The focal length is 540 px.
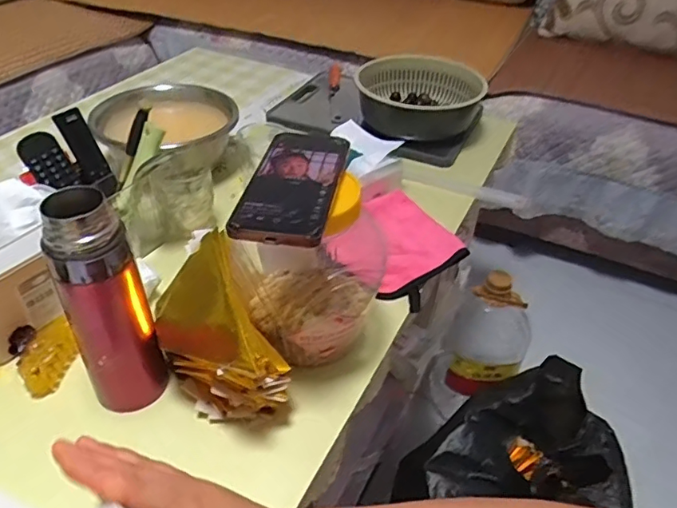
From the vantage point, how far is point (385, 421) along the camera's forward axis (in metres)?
0.90

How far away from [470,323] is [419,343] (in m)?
0.11

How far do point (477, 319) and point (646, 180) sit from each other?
53.6cm

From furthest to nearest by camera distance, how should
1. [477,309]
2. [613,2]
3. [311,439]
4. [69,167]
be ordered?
[613,2] > [477,309] > [69,167] > [311,439]

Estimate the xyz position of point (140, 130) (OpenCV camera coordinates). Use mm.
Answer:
(-239, -148, 646)

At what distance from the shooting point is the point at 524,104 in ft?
3.91

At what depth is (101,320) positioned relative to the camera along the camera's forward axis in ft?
1.50

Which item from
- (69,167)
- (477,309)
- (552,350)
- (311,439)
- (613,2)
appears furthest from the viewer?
(552,350)

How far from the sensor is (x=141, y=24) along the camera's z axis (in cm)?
165.0

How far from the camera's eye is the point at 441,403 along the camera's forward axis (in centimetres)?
108.5

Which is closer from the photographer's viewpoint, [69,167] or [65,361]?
[65,361]

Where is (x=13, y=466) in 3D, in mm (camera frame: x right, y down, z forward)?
(-283, 185, 467)

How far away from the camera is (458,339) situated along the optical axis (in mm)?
1020

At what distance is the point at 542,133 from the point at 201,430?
100.0 centimetres

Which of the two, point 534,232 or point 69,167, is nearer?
point 69,167

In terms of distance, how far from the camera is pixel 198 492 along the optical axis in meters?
0.34

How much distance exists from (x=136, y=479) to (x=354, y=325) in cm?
24.3

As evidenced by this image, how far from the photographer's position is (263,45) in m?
1.53

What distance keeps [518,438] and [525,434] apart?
28 mm

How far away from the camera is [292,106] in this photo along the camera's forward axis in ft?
3.39

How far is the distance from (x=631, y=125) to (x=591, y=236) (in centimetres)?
31.1

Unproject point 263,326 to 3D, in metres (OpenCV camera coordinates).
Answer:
(-0.074, 0.071, 0.529)

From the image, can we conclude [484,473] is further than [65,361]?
Yes
